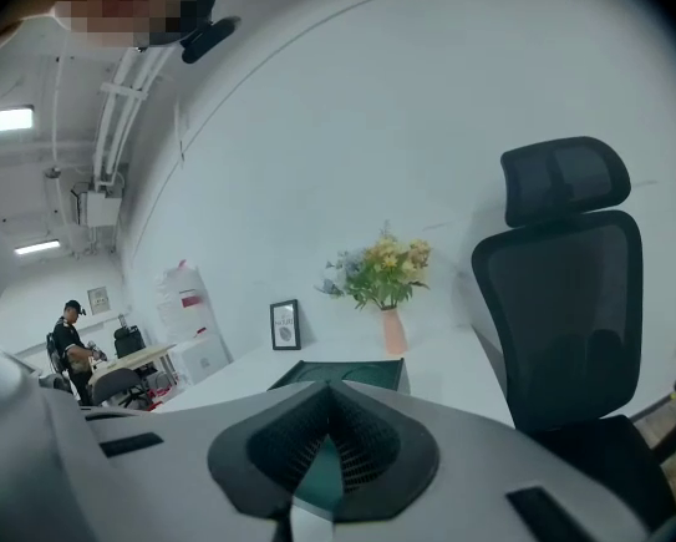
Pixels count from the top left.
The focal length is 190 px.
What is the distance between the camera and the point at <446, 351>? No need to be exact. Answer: ~407 millimeters.
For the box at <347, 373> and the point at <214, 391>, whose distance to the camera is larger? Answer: The point at <214, 391>.
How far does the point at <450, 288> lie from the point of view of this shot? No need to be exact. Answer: ~508 millimeters.
